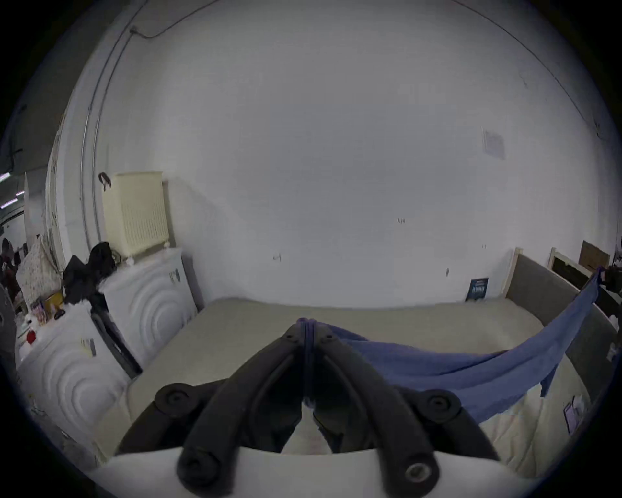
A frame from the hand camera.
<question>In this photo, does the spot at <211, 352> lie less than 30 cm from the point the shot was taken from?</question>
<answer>No.</answer>
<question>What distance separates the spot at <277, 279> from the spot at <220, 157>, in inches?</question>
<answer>Around 28.3 in, point to point.</answer>
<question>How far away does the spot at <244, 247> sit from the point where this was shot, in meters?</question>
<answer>The spot at <244, 247> sits about 0.931 m away.</answer>
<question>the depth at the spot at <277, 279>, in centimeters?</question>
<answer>It's roughly 97.8 cm from the lens.</answer>
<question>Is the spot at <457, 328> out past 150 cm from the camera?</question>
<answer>No.</answer>
